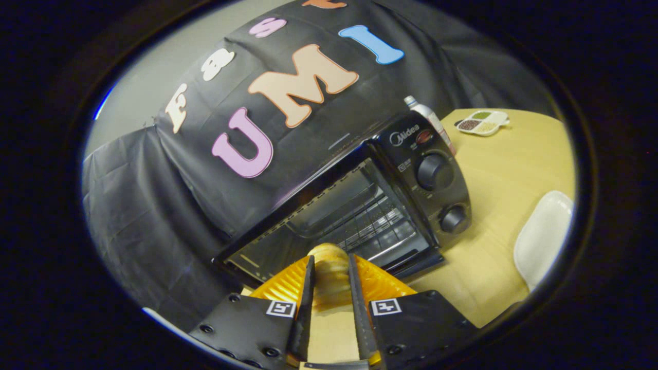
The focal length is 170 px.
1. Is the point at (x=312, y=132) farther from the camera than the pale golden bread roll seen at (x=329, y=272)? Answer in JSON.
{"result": true}
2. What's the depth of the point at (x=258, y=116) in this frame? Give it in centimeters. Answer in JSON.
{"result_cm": 55.2}
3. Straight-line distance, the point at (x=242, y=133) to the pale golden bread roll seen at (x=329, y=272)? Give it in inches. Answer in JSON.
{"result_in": 27.3}
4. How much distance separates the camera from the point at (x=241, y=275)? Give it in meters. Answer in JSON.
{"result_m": 0.197}
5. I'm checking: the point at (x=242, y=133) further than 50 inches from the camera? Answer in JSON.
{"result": false}
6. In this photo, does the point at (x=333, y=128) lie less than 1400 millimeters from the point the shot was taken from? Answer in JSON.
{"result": true}
